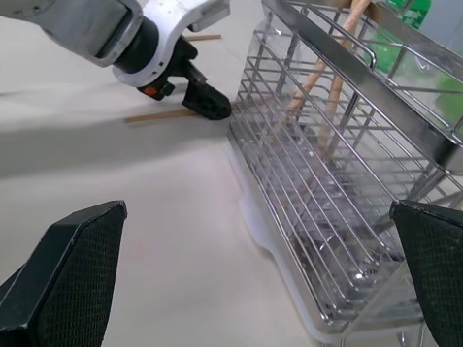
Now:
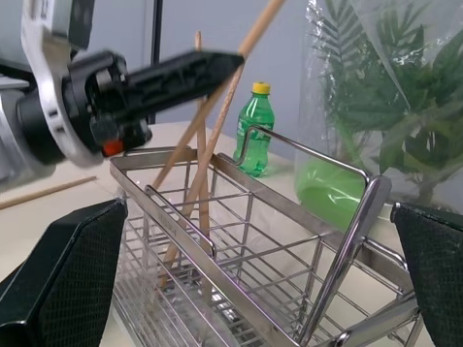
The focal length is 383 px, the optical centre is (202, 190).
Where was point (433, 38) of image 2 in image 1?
out of view
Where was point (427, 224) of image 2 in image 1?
on the gripper
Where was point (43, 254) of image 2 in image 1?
on the gripper
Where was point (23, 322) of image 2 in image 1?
on the gripper
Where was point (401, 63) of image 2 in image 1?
out of view
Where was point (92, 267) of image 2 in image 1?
on the gripper
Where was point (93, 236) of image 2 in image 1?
on the gripper
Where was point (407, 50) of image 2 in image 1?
out of view
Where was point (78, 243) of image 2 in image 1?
on the gripper
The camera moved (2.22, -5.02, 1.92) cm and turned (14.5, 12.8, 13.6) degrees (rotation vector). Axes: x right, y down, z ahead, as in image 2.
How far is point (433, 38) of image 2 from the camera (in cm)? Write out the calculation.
Same point in image 1: out of view, so can't triangulate
Estimated depth ≈ 43.4 cm
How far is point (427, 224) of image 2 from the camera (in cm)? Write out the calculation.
Same point in image 1: it moves with the camera, so can't triangulate
Estimated depth ≈ 8.5 cm
